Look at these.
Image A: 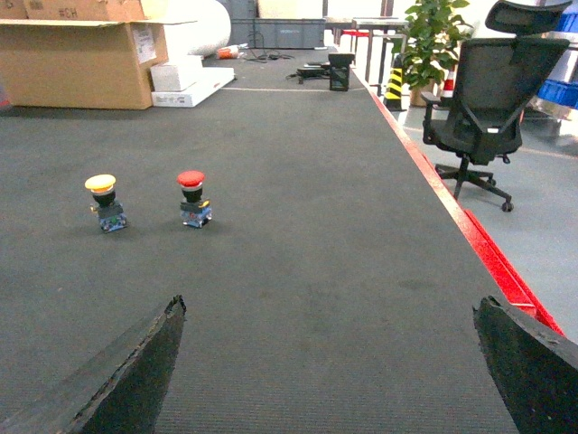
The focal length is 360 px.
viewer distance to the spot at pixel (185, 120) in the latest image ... 1055 mm.
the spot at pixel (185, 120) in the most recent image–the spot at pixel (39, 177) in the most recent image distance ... 443 mm.
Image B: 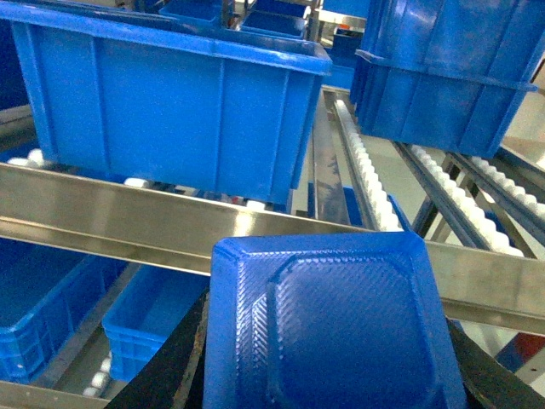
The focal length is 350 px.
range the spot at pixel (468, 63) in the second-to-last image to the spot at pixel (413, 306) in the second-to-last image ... 1854 mm.
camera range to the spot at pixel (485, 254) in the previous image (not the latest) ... 503 mm.
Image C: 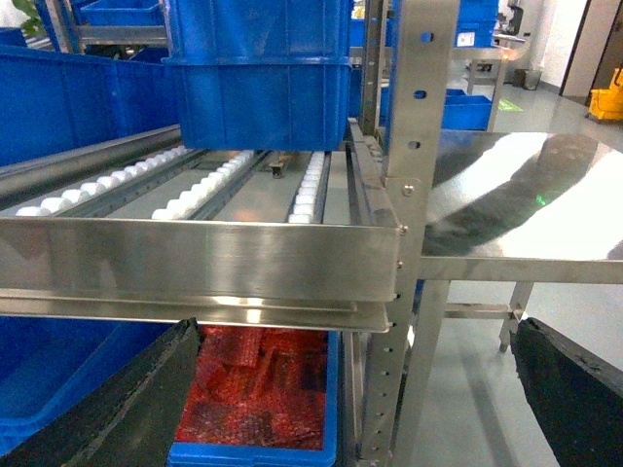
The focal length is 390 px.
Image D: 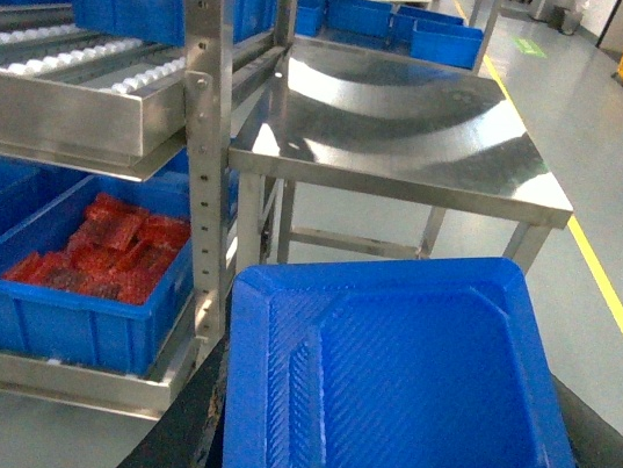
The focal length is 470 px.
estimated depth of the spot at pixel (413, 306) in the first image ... 410 mm.
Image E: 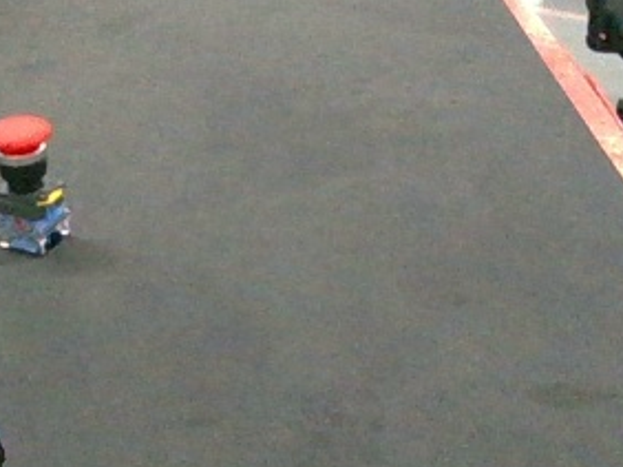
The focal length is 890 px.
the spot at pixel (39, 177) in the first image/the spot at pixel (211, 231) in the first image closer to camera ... The spot at pixel (211, 231) in the first image.
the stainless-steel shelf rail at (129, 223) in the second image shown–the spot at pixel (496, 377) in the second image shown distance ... 370 mm.
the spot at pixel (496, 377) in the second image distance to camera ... 63 mm.
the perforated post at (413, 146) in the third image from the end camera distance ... 405 mm.
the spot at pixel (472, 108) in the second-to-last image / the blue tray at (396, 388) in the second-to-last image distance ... 1057 mm.
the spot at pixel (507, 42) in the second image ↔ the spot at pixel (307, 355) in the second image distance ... 854 mm.
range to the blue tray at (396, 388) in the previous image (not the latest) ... 64 mm.
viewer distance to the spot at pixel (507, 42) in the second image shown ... 687 mm.
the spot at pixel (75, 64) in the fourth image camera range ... 749 mm.
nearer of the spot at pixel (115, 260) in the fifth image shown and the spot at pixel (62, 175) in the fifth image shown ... The spot at pixel (115, 260) in the fifth image shown.
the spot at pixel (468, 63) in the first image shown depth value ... 1839 mm.
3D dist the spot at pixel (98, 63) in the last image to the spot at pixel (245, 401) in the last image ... 522 mm.
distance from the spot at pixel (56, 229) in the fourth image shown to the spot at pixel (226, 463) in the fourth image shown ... 1160 mm.
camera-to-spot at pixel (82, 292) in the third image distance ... 352 mm.
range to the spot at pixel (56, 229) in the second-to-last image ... 1074 mm.
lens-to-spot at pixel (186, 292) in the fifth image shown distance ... 511 mm.
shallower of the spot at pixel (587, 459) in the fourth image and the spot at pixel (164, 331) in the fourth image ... The spot at pixel (587, 459) in the fourth image.
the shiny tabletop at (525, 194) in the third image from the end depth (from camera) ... 690 mm.
